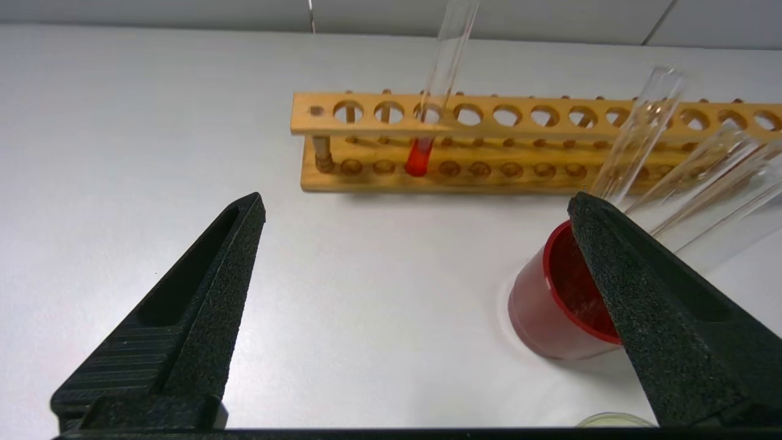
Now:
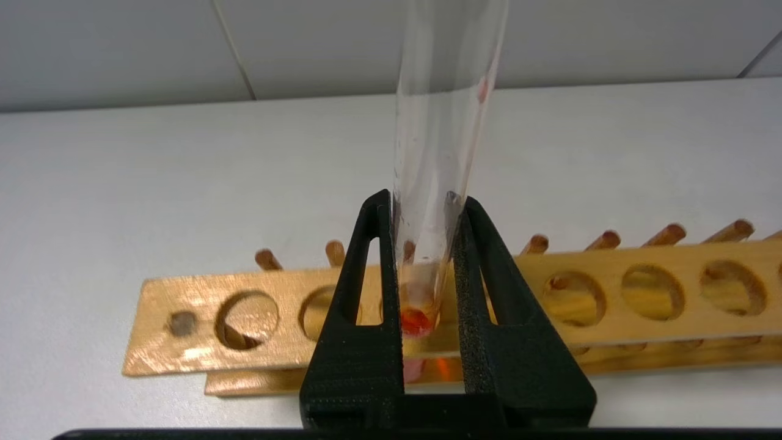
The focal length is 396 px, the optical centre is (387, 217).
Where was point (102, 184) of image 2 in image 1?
[216, 76]
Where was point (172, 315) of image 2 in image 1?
[310, 107]
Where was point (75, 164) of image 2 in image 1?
[195, 63]
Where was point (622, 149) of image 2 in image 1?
[560, 82]
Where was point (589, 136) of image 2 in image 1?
[540, 72]
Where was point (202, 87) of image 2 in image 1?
[281, 19]
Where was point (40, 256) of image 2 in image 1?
[181, 115]
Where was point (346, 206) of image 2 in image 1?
hidden
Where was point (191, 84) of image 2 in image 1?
[274, 16]
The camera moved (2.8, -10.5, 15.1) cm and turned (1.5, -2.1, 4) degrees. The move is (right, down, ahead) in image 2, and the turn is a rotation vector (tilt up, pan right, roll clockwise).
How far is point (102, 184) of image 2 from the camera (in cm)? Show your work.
Match in image 1: (216, 76)
Lens distortion: small
With the camera's turn undone = (216, 76) rotated by (-1.5, 2.1, -4) degrees = (226, 101)
Shift in x = 226 − 102 = 124 px
Pixels from centre = 226 − 387 = -161 px
Depth = (focal length × move right − pixels from centre × move ahead) ÷ shift = (396 × 2.8 − (-161) × 15.1) ÷ 124 = (1108.8 − (-2431.1)) ÷ 124 = 3539.9 ÷ 124 = 28.5 cm
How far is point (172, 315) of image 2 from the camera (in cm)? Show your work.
Match in image 1: (310, 107)
Lens distortion: small
With the camera's turn undone = (310, 107) rotated by (-1.5, 2.1, -4) degrees = (318, 124)
Shift in y = 124 − 315 = -191 px
Pixels from centre = 124 − 217 = -93 px
Depth = (focal length × move down − pixels from centre × move ahead) ÷ shift = (396 × (-10.5) − (-93) × 15.1) ÷ (-191) = (-4158 − (-1404.3)) ÷ (-191) = -2753.7 ÷ (-191) = 14.4 cm
